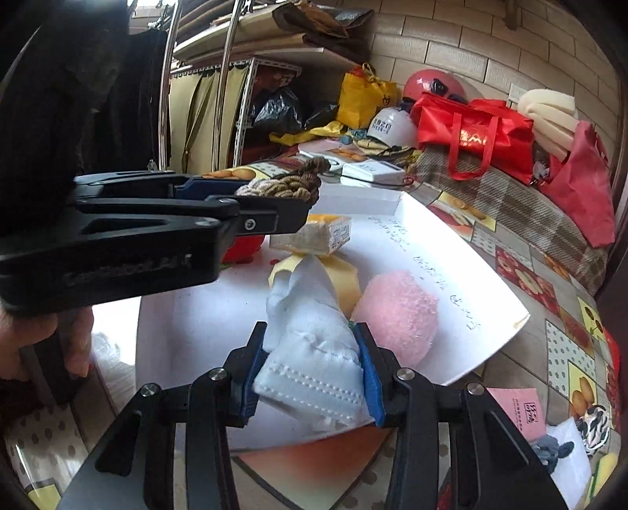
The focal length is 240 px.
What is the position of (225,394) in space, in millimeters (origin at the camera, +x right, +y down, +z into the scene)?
(-29, 44, 70)

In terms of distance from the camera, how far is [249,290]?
0.19 metres

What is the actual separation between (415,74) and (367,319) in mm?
941

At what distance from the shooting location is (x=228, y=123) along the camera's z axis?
918 mm

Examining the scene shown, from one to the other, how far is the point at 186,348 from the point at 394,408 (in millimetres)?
132

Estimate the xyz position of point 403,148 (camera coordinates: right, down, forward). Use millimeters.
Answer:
(330, -420, 746)

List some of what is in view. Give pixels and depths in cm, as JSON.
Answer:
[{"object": "mask", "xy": [309, 353], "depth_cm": 8.9}]

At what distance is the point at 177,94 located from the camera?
113.8cm

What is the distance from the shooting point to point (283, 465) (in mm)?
96

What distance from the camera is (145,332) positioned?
112 mm

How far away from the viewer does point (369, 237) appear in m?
0.28

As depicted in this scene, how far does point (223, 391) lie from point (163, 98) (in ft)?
2.88

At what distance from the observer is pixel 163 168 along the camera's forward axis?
0.70m

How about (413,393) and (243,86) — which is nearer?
(413,393)

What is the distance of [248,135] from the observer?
982mm

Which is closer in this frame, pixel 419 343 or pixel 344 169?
pixel 419 343

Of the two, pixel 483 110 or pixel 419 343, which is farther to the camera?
pixel 483 110

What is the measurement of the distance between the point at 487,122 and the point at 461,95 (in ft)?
0.73
